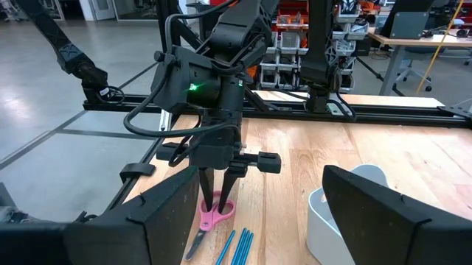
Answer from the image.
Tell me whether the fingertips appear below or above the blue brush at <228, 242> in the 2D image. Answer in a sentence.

In the 2D image, the fingertips are above the blue brush at <228, 242>.

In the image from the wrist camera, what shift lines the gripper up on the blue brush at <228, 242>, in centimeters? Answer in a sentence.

To aim the arm at the blue brush at <228, 242>, jog it 2.3 centimetres left and 19.6 centimetres down.

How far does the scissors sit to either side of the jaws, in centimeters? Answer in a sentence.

In the left-right direction, the scissors are displaced from the claw by 5.0 centimetres left.

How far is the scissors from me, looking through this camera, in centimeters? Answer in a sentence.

The depth at the scissors is 35.8 centimetres.

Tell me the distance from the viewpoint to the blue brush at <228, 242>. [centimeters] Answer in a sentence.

From where the picture was taken, the blue brush at <228, 242> is about 32.4 centimetres away.

